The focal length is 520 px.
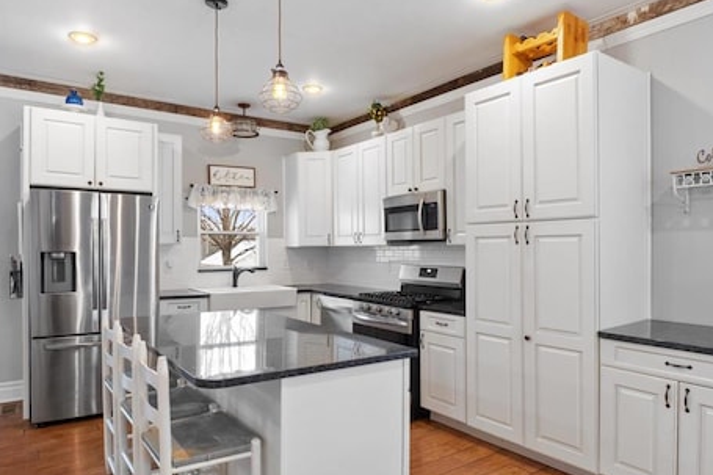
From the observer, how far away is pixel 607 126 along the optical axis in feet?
9.35

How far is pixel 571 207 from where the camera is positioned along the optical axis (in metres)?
2.90

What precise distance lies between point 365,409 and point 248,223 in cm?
384

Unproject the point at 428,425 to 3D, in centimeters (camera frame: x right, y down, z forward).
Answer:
(53, 139, 380)

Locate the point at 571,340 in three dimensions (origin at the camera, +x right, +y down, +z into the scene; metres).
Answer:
(1.18, 0.57, 2.89)

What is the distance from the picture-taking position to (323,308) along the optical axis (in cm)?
497

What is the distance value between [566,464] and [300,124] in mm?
4302

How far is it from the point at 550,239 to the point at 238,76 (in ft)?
9.15

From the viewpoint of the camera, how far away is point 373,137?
513cm

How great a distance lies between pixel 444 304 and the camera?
3.85 metres

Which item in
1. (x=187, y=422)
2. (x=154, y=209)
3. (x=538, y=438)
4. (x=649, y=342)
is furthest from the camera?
(x=154, y=209)

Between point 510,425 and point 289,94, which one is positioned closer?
point 289,94

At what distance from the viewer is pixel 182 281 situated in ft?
16.6

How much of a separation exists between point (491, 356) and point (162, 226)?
10.2 feet

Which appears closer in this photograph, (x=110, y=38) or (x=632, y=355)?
(x=632, y=355)

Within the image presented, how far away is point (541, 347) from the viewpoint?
3.04 meters

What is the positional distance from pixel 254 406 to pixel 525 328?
1.79 m

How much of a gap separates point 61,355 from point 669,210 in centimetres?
421

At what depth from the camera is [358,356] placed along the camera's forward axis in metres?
1.99

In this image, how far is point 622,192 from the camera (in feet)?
9.59

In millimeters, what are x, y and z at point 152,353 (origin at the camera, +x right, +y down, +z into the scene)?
(-913, 520, 2276)

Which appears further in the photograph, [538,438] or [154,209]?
[154,209]

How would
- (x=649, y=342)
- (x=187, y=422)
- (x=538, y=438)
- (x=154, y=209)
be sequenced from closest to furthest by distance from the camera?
(x=187, y=422) → (x=649, y=342) → (x=538, y=438) → (x=154, y=209)
